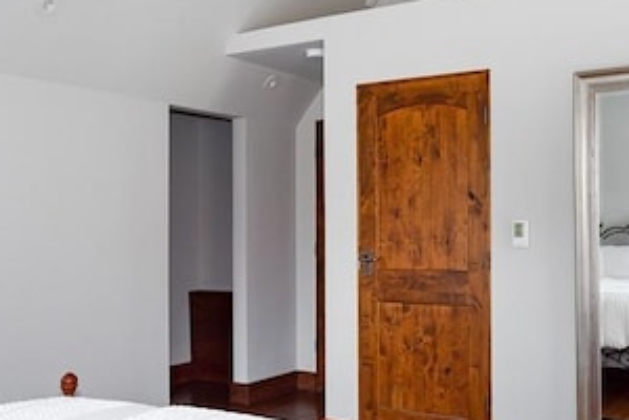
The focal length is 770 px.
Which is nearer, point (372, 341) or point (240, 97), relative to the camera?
point (372, 341)

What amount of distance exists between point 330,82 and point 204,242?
2281mm

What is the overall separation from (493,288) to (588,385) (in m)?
0.63

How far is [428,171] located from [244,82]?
1653 millimetres

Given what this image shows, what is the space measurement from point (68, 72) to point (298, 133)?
2.02 metres

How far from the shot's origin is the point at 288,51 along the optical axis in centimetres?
470

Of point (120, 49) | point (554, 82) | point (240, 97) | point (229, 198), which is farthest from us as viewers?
point (229, 198)

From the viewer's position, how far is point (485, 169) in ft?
12.4

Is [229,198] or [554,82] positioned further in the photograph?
[229,198]

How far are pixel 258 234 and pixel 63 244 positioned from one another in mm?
1526

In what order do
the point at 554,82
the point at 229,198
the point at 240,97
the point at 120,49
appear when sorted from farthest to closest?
the point at 229,198
the point at 240,97
the point at 120,49
the point at 554,82

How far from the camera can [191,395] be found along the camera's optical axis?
5.47 metres

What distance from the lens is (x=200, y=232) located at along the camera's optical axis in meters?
6.15

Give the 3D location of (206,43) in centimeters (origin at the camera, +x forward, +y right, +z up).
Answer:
(461, -62, 96)

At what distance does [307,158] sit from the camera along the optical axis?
581 centimetres

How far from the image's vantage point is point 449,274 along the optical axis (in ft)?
12.7

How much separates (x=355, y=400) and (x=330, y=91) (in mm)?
1688

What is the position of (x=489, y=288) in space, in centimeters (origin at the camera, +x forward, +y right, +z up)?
(374, 86, -39)

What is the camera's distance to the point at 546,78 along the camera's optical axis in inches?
142

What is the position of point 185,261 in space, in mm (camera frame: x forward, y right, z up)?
(6156, -1008, -410)

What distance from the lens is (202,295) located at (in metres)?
5.89

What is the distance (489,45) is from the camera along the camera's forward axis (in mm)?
3785

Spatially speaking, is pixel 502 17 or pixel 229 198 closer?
pixel 502 17
